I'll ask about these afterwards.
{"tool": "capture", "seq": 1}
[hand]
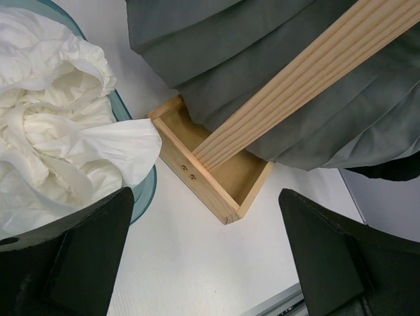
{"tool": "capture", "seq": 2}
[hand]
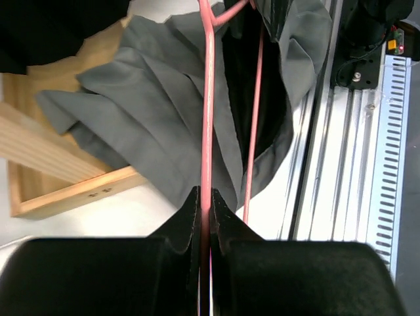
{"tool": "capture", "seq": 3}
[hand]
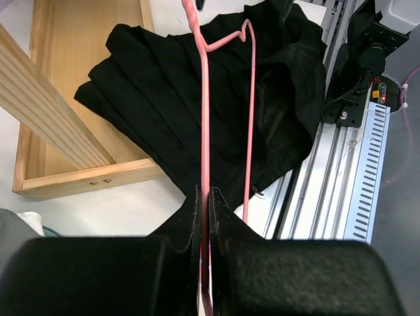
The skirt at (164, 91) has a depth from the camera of seventeen inches.
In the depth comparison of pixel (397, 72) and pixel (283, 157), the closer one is pixel (283, 157).
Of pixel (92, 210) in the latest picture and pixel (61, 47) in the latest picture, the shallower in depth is pixel (92, 210) in the latest picture.
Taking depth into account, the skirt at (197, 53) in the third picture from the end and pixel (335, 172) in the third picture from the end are twenty-four inches apart.
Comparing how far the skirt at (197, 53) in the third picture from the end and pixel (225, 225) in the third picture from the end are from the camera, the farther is pixel (225, 225) in the third picture from the end.
